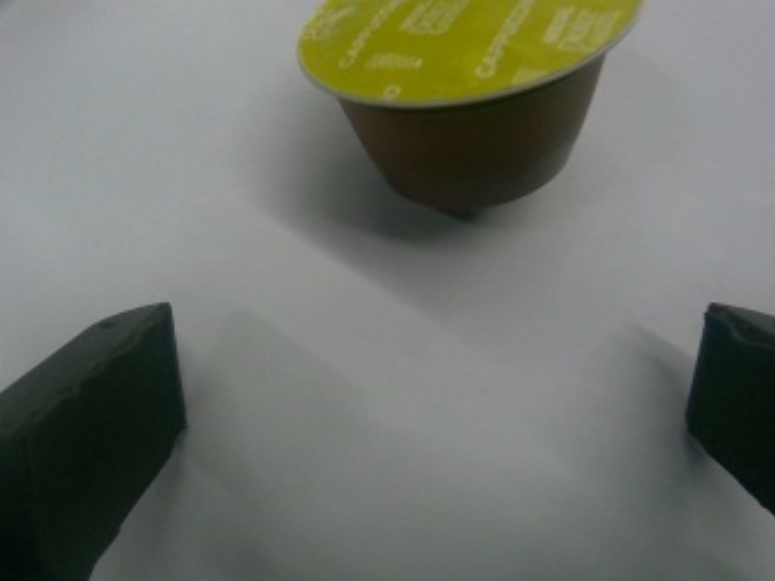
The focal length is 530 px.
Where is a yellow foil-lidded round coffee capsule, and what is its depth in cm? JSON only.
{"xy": [400, 54], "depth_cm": 7.6}
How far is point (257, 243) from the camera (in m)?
0.108
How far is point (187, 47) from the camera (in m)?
0.123
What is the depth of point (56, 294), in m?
0.105
